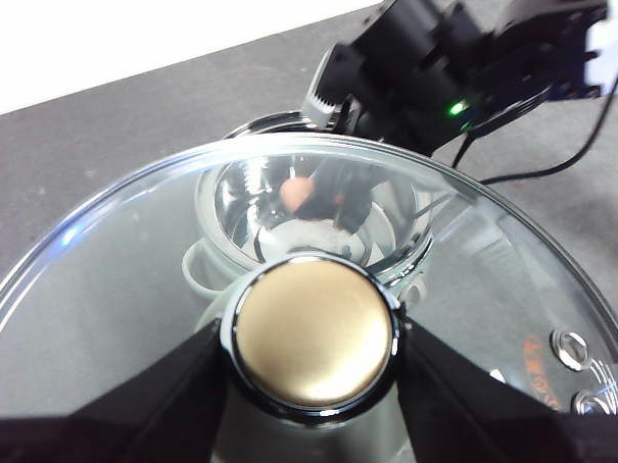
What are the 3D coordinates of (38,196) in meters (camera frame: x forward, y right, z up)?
(0.623, -0.361, 0.047)

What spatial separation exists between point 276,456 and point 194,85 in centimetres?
75.9

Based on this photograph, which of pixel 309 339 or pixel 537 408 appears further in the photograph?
pixel 309 339

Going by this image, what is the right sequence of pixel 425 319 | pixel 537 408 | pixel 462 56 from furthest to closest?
pixel 425 319 → pixel 462 56 → pixel 537 408

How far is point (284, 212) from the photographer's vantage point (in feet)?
0.68

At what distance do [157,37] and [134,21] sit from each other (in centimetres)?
4.5

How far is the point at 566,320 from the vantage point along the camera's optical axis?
6.96 inches

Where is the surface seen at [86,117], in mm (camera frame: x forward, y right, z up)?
(723, -344, 176)

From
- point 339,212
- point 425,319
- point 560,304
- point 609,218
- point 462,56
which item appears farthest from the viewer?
point 609,218

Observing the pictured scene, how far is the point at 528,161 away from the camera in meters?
0.69

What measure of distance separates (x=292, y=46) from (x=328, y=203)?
73.3cm

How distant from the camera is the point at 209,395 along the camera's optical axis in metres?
0.11

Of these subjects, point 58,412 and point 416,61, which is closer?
point 416,61

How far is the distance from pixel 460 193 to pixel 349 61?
15.7 cm

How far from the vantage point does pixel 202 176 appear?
18.9 cm

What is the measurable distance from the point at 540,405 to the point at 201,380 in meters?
0.07

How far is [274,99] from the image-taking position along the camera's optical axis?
76.1cm

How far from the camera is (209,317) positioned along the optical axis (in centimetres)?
13.8

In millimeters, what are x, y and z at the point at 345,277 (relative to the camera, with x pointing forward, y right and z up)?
(111, 9, -11)

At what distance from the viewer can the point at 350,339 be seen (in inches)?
4.03

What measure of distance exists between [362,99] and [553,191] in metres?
0.45

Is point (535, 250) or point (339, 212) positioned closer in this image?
point (535, 250)

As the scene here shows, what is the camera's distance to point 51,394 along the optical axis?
0.44 meters
